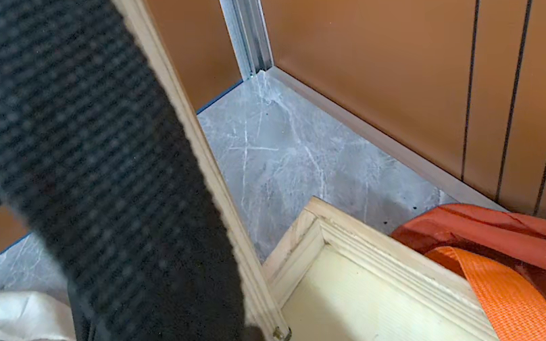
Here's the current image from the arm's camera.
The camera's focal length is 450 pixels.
Camera-to-point at (255, 182) range, in cm? Answer: 54.0
Estimate the distance that separates the point at (274, 322) and the point at (255, 182). (in cm) Answer: 18.4
Is the point at (223, 86) nearer to the camera than the point at (338, 80), or the other way round? Answer: point at (338, 80)
How far does the point at (274, 322) lie from the point of view of this shot, in cm? Answer: 38.7
Does the point at (177, 5) sit beyond the 100 cm mark from the camera? (Y/N) Answer: N.
Please report the distance between the lens and the point at (384, 165). (in cm) Answer: 52.2
How far do you reckon the point at (177, 5) is from the point at (223, 86), in cm? Answer: 15.7
